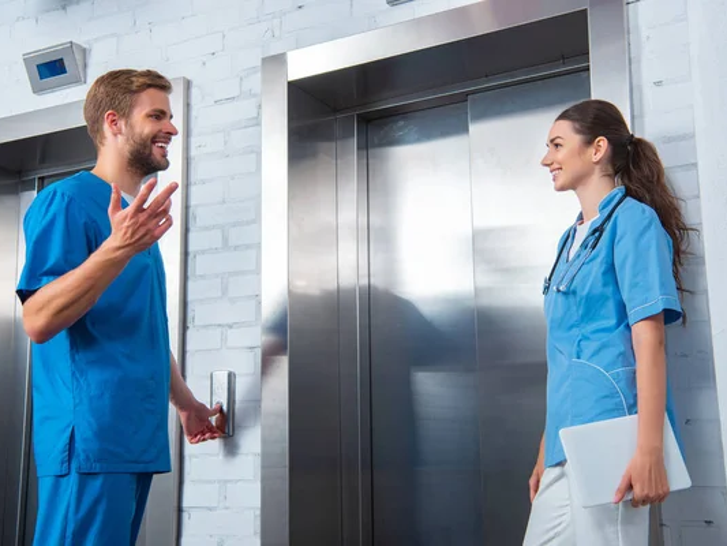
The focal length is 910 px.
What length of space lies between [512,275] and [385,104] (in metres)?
0.78

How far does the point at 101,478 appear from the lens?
1.93m

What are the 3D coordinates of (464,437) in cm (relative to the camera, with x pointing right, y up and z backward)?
(32, -53, -290)

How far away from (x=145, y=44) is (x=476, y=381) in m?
1.75

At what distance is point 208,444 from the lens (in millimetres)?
3026

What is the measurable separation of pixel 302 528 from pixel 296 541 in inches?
1.8

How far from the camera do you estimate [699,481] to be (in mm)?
2246

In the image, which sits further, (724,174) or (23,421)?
(23,421)

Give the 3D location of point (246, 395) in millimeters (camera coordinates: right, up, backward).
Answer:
(-387, -403, -2986)

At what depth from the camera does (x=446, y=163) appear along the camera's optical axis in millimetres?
3060

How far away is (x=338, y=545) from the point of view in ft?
9.88

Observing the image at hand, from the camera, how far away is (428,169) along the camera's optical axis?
309cm

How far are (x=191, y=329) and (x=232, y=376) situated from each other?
25 cm

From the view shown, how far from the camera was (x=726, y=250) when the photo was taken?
198 centimetres

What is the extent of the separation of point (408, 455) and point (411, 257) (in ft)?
2.17

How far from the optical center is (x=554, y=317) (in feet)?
6.64

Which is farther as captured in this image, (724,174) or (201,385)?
(201,385)

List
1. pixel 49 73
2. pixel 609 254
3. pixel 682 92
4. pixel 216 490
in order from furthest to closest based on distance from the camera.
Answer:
pixel 49 73 > pixel 216 490 > pixel 682 92 > pixel 609 254

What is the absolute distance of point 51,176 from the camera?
3940 millimetres

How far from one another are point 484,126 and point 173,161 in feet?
3.61

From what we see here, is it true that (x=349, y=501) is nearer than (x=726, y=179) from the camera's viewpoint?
No

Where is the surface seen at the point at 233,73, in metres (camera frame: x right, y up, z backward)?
(-0.46, 0.70, -3.18)

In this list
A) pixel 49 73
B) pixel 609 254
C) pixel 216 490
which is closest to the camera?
pixel 609 254
